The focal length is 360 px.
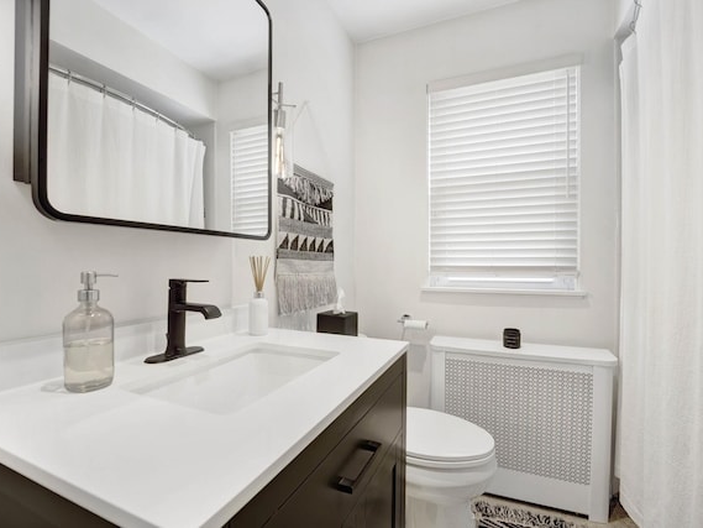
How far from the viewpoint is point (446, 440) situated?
136cm

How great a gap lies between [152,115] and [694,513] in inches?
75.3

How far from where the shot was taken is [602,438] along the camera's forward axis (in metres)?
1.55

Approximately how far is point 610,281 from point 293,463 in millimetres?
1842

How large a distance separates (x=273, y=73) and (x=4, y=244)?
1.12m

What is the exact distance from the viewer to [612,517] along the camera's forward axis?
5.15ft

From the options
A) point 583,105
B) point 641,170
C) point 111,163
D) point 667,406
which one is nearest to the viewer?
point 111,163

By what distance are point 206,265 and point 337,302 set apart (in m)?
0.75

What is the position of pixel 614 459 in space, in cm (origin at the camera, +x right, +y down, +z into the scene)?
(124, 92, 166)

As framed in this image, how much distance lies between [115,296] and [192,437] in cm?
51

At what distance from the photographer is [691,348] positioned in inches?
43.3

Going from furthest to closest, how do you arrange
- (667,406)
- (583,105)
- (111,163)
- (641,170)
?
(583,105), (641,170), (667,406), (111,163)

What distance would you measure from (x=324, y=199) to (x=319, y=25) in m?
0.90

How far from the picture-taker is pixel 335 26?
202 centimetres

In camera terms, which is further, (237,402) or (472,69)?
(472,69)

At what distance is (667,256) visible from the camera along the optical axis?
1.20 meters

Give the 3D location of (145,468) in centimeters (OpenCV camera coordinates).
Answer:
(-23, 23, 40)

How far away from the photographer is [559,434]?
5.33 ft

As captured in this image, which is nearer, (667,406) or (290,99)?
(667,406)

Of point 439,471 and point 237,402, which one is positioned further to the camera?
point 439,471

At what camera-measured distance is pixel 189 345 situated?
97 cm

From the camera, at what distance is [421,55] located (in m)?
2.10

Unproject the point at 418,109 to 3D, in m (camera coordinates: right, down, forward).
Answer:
(0.40, -0.91, 2.11)
